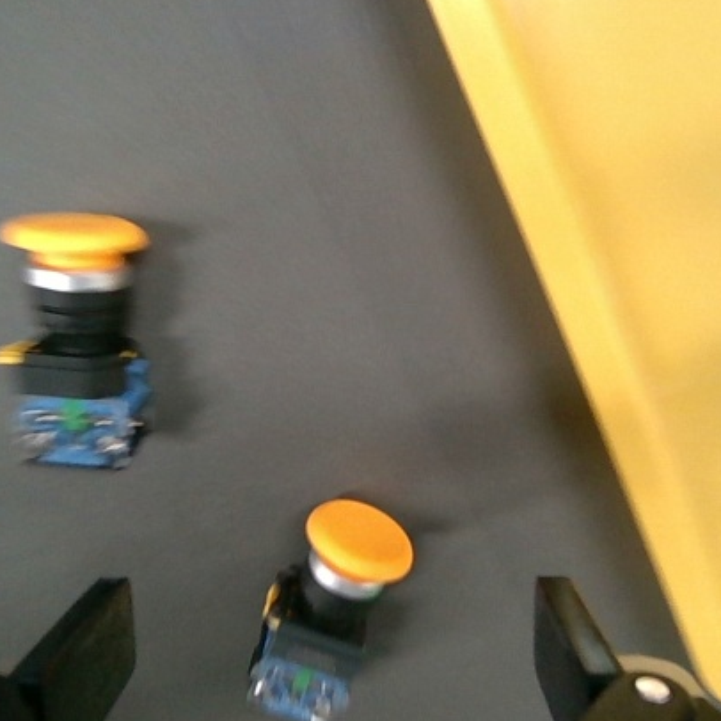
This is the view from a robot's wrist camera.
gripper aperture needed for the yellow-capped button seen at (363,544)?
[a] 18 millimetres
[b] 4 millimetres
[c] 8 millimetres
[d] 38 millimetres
d
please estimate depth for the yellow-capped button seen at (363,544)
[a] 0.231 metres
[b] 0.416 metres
a
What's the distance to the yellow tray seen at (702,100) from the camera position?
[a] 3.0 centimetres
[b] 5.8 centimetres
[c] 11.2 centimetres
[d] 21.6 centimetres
d
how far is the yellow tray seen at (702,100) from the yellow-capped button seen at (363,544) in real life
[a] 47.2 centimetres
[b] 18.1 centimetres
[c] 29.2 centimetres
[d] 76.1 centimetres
b
